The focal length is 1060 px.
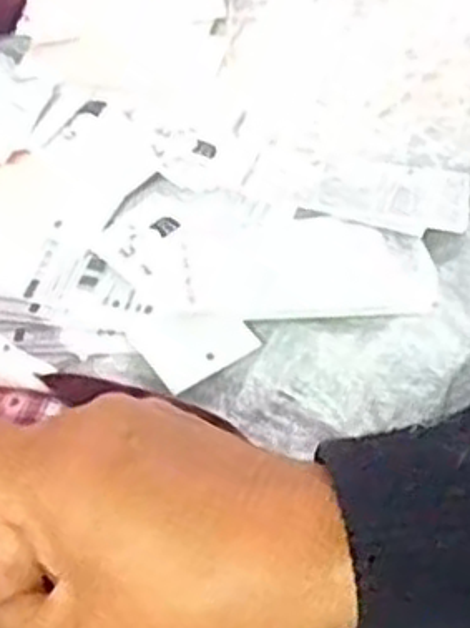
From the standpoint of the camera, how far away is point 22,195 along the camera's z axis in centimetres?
47.1

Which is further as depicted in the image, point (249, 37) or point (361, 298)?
point (249, 37)

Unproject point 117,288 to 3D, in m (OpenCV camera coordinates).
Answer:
(-0.047, -0.011, 0.441)

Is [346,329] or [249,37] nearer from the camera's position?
[346,329]

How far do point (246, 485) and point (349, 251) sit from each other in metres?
0.177

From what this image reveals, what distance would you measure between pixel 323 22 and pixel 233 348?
0.570 feet

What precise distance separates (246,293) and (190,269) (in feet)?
0.083

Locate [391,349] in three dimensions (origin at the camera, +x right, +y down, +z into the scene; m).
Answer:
(0.063, 0.014, 0.421)

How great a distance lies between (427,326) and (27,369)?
0.158 meters

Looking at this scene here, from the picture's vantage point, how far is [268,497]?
286 mm

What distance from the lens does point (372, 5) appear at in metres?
0.495

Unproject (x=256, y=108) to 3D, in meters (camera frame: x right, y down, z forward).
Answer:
(0.010, -0.094, 0.484)

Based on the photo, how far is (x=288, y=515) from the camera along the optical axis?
11.11 inches

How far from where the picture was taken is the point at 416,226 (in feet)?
1.466

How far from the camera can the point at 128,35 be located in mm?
524

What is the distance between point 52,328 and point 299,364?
10.1 cm

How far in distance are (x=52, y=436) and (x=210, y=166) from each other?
0.203m

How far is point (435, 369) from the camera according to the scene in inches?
16.50

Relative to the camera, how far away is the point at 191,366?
0.417 m

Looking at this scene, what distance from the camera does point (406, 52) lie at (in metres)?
0.484
